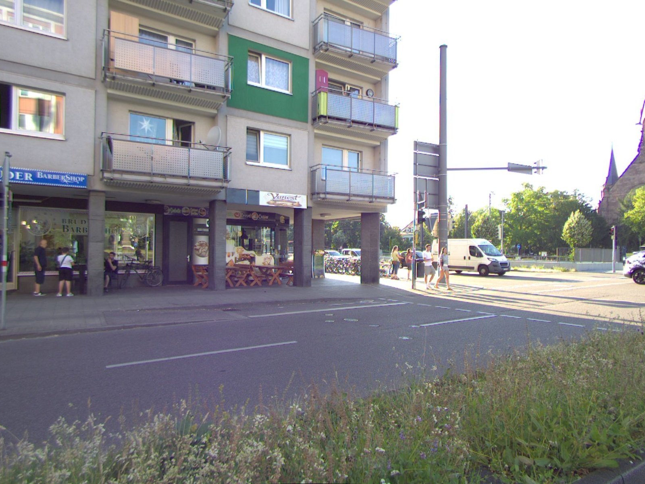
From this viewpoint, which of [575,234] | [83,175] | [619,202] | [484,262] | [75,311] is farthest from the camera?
[619,202]

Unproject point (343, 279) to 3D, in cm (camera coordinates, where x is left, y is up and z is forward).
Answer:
(-96, -165, 1812)

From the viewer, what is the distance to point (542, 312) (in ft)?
31.6

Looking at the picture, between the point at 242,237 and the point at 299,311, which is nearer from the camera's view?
the point at 299,311

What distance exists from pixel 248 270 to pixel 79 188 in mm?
6505

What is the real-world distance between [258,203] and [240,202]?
74 cm

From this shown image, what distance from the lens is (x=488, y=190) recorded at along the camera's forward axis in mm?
72748

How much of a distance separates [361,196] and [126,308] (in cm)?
972

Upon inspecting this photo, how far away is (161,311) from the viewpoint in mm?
9701

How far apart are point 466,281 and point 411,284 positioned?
4158 millimetres

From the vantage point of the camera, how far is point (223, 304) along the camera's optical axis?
11165mm

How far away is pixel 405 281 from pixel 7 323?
570 inches

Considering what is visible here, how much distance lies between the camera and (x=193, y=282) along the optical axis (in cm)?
1572

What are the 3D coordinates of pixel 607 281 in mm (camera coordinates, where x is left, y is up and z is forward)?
(-13420, -1771, 18911)

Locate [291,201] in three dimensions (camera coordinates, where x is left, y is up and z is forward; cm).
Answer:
(121, 152, 1533)

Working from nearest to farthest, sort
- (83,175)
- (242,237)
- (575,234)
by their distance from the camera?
(83,175), (242,237), (575,234)

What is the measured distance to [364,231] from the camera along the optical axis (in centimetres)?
1800

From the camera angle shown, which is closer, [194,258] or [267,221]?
[194,258]

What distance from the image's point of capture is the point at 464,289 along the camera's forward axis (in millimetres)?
15837

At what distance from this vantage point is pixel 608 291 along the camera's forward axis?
47.7 feet

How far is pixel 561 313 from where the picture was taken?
949 cm

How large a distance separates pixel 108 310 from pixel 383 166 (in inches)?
498
